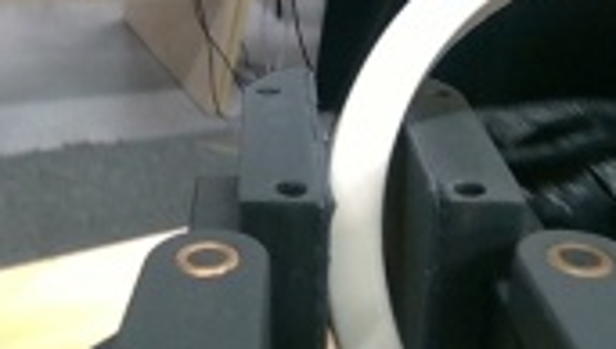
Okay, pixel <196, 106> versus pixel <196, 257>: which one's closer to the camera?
Between pixel <196, 106> and pixel <196, 257>, the one more in the foreground is pixel <196, 257>.
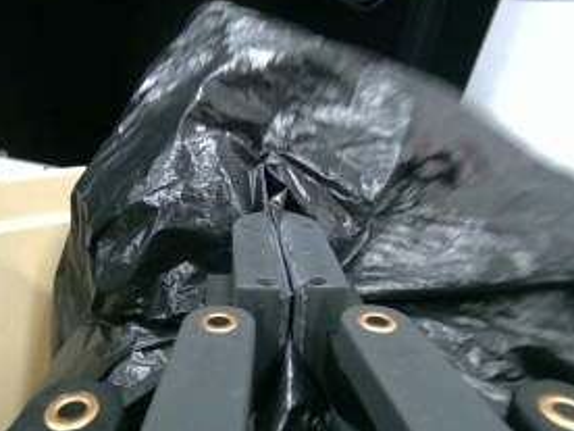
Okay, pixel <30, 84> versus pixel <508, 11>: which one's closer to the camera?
Between pixel <30, 84> and pixel <508, 11>, the one more in the foreground is pixel <30, 84>.
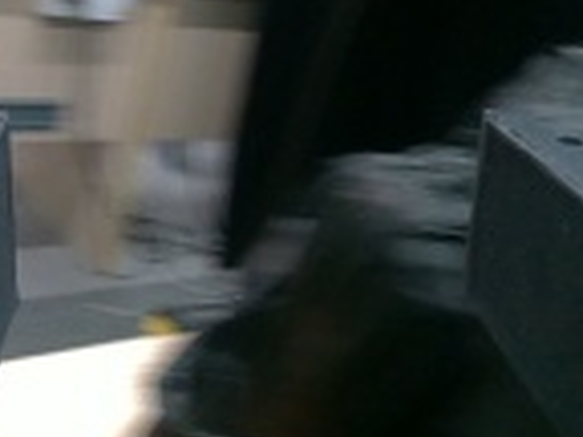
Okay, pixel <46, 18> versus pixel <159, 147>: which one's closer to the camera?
Between pixel <46, 18> and pixel <159, 147>, the one more in the foreground is pixel <46, 18>.
